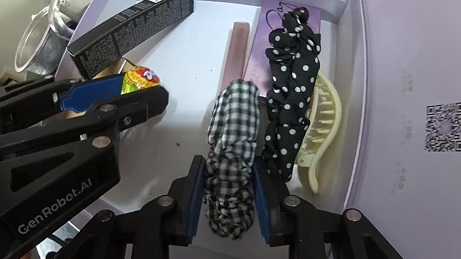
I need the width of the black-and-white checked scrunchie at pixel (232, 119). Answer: 3 cm
